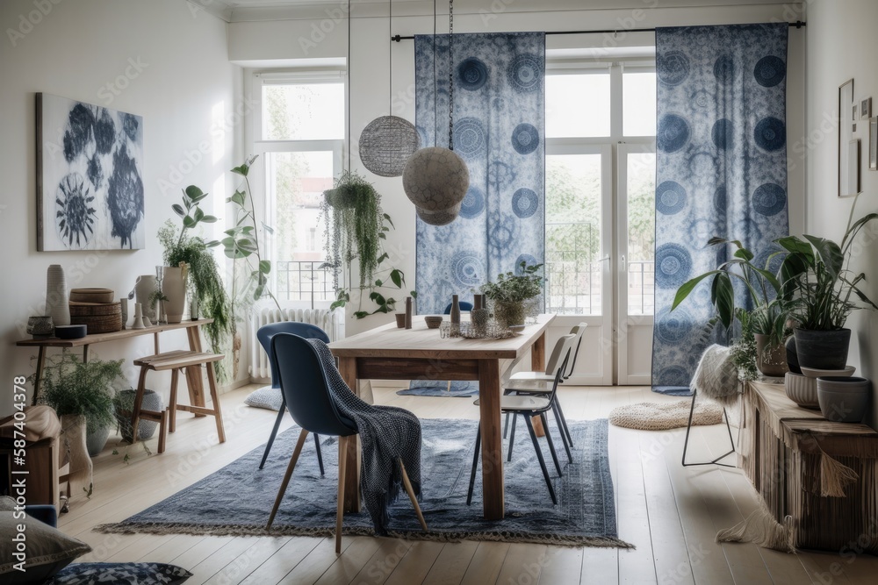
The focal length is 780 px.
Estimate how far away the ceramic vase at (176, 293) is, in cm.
516.0
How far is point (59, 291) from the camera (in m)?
4.273
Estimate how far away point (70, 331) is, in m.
4.199
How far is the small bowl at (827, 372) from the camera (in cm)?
329.7
